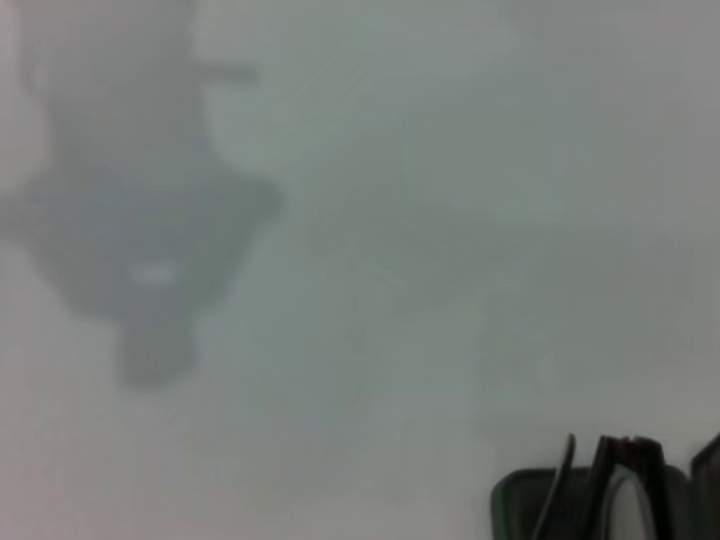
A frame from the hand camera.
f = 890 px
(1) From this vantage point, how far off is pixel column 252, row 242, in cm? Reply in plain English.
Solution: About 33.0 centimeters from the camera.
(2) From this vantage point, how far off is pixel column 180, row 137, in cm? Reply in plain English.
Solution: About 34.4 centimeters from the camera.
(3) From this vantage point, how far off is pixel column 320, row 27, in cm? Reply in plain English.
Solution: About 37.8 centimeters from the camera.
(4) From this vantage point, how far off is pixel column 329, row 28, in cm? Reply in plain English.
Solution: About 37.8 centimeters from the camera.
